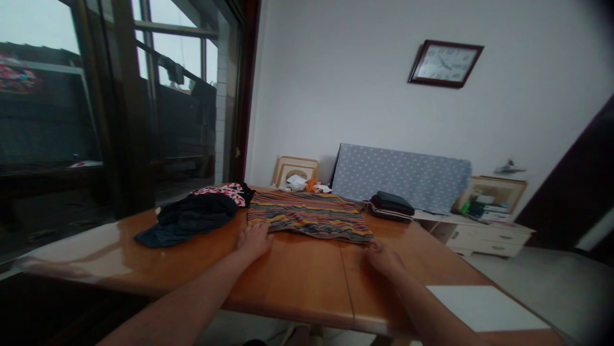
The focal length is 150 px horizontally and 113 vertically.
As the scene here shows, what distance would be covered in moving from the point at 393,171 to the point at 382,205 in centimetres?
94.1

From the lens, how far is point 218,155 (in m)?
1.58

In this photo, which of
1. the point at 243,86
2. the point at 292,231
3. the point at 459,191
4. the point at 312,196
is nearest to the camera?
the point at 292,231

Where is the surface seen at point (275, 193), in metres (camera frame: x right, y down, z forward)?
(-0.200, 0.126, 0.919)

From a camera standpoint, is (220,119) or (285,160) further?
(285,160)

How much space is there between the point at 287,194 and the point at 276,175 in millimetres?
1006

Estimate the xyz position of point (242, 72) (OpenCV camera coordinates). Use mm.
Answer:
(-527, -1113, 1232)

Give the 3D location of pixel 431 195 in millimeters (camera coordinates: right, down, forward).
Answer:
(1296, 244, 1609)

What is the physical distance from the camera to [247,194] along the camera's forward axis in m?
0.83

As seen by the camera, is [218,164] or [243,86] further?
[218,164]

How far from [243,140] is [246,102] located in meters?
0.43

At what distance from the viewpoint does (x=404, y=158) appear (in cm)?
149.3

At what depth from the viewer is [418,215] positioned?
5.303 feet

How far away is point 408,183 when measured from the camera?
158.8 centimetres

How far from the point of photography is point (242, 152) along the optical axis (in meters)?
1.55

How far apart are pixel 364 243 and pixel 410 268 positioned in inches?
5.83

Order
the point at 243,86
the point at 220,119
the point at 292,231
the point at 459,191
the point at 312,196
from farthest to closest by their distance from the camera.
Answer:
the point at 459,191 → the point at 220,119 → the point at 243,86 → the point at 312,196 → the point at 292,231

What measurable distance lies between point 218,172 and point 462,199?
9.363ft

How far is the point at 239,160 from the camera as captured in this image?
1.55 metres

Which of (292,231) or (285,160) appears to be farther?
(285,160)

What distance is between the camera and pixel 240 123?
1.41m

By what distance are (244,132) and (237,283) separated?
1.51 metres

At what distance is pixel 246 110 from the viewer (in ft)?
4.58
